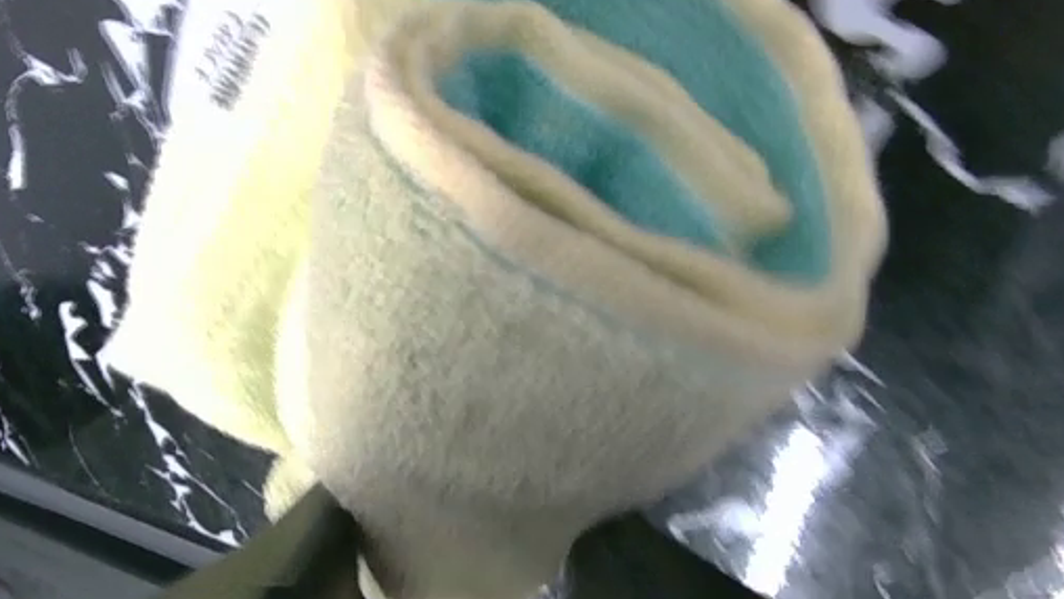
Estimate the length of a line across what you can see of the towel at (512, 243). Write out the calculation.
True size ≈ 8.4 cm
Edges: (291, 18), (718, 453)
Size in the image = √((718 - 291)² + (453 - 18)²) = 610 px
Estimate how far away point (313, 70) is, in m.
0.117
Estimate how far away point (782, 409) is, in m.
0.142
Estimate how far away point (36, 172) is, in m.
0.189
